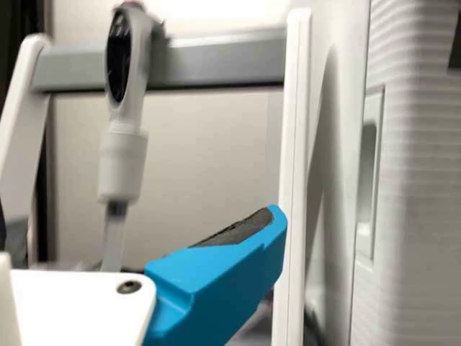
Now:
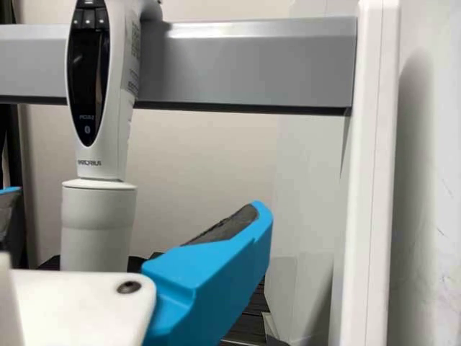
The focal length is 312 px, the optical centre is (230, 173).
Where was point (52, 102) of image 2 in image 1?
[91, 93]
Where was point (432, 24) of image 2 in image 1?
[337, 30]
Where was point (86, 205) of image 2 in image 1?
[114, 144]
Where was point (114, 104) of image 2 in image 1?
[133, 82]
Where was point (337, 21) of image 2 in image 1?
[276, 31]
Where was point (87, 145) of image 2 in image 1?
[116, 108]
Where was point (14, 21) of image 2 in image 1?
hidden
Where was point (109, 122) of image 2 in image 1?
[130, 93]
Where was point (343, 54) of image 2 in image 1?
[280, 49]
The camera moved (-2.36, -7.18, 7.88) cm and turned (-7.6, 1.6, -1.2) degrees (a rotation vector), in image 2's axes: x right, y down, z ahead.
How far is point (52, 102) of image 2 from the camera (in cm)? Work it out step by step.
Match in image 1: (91, 93)
Lens distortion: small
Without the rotation = (91, 93) rotated by (7.6, -1.6, 1.2) degrees = (76, 42)
Parallax in y = 42 - 102 = -60 px
Pixels from centre = 42 - 173 = -131 px
Depth = (focal length * move down - pixels from centre * move ahead) / parallax = (312 * (-7.18) - (-131) * 7.88) / (-60) = (-2240.16 - (-1032.28)) / (-60) = -1207.88 / (-60) = 20.1 cm
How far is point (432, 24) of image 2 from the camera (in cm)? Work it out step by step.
Match in image 1: (337, 30)
Lens distortion: small
Without the rotation = (337, 30) rotated by (7.6, -1.6, 1.2) degrees = (338, -20)
Parallax in x = 338 - 432 = -94 px
Pixels from centre = 338 - 230 = 108 px
Depth = (focal length * move right - pixels from centre * move ahead) / parallax = (312 * (-2.36) - 108 * 7.88) / (-94) = (-736.32 - 851.04) / (-94) = -1587.36 / (-94) = 16.9 cm
